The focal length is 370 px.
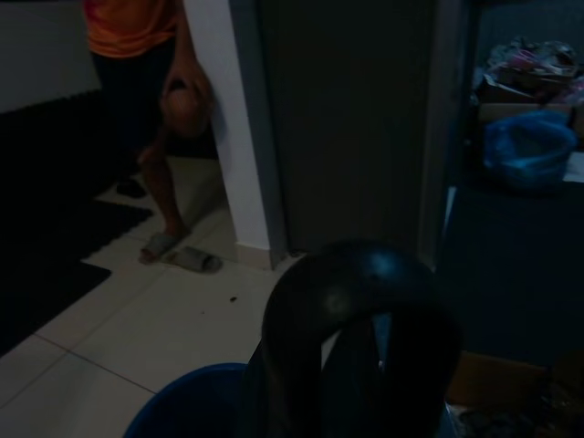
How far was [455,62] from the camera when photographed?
0.866 meters

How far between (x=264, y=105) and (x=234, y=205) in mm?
349

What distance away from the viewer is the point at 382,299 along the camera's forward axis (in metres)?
0.068

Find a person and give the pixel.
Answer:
(151, 101)

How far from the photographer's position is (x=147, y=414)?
0.596 m

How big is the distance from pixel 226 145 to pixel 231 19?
0.347 m

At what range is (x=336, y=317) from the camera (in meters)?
0.066

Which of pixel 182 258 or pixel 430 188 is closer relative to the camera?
pixel 430 188

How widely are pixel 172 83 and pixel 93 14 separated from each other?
33.4 centimetres

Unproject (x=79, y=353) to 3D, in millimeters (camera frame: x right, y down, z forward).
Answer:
(-637, 406, 1091)

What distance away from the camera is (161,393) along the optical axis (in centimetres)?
62.5

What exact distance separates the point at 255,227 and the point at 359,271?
1.190 metres

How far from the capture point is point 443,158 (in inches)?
38.39

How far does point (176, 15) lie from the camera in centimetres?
98.9

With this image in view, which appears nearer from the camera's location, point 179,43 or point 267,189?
point 179,43

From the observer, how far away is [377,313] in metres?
0.068

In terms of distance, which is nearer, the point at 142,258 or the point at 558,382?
the point at 558,382

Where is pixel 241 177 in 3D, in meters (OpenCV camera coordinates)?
(-0.164, -0.128, 1.160)
